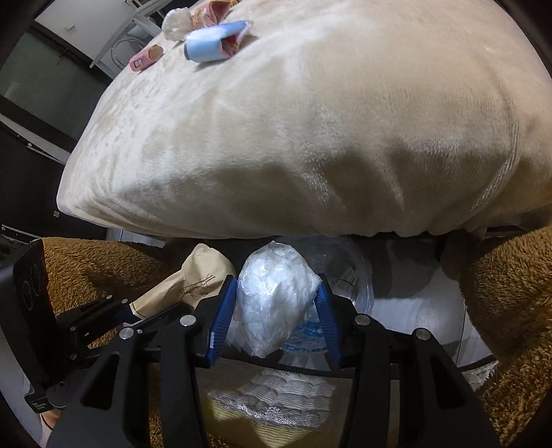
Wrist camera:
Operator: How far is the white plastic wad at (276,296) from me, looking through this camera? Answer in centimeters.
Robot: I'd say 9.6 centimeters.
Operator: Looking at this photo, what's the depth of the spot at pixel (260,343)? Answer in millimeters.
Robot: Maybe 97 millimeters.
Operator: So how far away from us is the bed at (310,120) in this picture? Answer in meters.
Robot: 0.090 meters.
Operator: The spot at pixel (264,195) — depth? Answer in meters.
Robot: Around 0.136 meters.
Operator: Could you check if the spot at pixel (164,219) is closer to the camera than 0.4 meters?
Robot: yes
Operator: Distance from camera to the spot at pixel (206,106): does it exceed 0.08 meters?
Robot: yes
